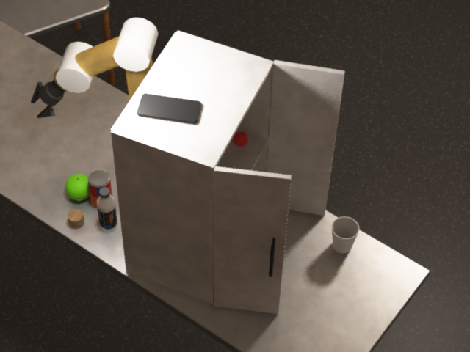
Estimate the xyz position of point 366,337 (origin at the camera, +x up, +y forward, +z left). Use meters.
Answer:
(-0.454, 3.142, -0.368)

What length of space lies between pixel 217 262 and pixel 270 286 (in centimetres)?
17.1

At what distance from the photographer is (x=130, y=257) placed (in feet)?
10.485

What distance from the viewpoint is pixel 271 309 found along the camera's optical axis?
3.168 meters

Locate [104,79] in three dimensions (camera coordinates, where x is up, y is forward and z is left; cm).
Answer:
(41.1, 476.3, 55.4)

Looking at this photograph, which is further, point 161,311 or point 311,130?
point 161,311

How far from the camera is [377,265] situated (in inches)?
129.58

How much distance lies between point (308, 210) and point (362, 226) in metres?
0.968

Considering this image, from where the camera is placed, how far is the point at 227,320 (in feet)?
10.394

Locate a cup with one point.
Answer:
(344, 233)

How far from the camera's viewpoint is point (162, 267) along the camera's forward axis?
316.1cm

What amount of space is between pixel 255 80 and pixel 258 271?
1.719 feet

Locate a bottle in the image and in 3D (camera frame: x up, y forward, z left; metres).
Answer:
(106, 210), at (-0.102, 3.262, 0.373)

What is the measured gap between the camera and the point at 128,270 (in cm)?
325.9

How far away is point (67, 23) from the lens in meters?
4.335

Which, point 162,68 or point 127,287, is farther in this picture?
point 127,287

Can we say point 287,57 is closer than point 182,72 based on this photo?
No

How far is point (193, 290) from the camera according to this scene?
10.451 feet

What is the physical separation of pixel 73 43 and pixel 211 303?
2.769ft
